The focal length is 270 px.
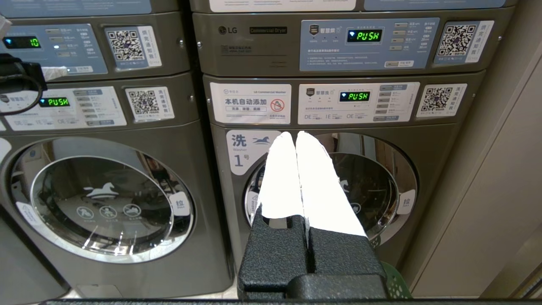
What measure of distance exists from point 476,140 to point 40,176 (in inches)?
47.34

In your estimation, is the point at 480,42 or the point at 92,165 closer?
the point at 480,42

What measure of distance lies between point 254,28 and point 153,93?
0.281 m

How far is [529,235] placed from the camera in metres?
0.846

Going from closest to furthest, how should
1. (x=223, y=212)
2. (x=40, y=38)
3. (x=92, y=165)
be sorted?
(x=40, y=38) < (x=92, y=165) < (x=223, y=212)

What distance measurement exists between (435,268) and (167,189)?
1005 millimetres

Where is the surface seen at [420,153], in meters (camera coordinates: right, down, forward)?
(0.397, -0.001, 0.733)

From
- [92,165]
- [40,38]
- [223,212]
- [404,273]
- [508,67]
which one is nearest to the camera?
[40,38]

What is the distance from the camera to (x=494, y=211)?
0.826 m

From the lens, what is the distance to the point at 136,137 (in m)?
0.701

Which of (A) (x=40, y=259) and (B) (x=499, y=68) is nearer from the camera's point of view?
(B) (x=499, y=68)

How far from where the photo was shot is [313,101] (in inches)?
24.70

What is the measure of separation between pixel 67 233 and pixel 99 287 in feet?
1.085

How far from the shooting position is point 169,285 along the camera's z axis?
3.615ft

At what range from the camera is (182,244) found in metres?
0.953

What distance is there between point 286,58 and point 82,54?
1.394 ft

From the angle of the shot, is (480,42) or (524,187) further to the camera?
(524,187)

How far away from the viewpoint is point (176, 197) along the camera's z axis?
2.739 feet

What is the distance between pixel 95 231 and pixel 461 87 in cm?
112.5

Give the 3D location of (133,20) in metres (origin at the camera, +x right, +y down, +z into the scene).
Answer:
(-0.276, -0.266, 0.546)

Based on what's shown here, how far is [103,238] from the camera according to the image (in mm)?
920

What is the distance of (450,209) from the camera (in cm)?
87.2

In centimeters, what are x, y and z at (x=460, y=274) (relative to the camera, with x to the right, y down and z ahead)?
(70.7, 45.4, 102.3)
